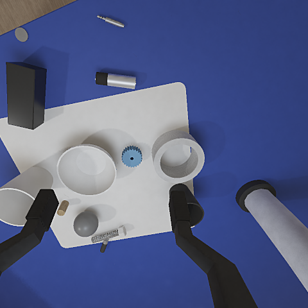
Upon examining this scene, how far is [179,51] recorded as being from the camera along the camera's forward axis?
33.3 cm

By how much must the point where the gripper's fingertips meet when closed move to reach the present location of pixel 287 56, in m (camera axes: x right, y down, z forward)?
(0.268, -0.206, 0.233)

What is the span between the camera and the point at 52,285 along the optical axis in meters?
0.589

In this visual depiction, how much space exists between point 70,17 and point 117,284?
735 mm

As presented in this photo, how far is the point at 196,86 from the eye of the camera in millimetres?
362

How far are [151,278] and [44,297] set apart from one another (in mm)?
377

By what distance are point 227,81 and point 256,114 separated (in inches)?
3.81

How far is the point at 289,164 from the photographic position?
466 mm

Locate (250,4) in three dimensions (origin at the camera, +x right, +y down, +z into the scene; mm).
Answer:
(154, -242, 316)

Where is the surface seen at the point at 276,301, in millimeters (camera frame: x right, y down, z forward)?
(459, 558, 747)

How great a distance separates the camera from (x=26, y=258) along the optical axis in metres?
0.523

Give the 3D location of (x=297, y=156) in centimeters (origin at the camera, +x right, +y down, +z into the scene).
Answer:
(32.8, 0.7, 45.9)

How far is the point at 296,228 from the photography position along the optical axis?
1.172 feet

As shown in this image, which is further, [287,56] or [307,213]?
[307,213]

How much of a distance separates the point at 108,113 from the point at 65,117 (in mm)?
85

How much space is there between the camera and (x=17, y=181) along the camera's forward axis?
0.328m

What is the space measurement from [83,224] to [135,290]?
0.393 meters

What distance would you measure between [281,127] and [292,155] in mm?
84

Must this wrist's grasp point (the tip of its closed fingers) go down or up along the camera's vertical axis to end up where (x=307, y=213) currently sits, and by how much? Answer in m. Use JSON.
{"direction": "down", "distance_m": 0.133}

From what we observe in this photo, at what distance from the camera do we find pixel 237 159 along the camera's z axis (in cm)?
44.5

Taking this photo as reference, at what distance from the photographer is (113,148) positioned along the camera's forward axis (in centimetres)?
39.9
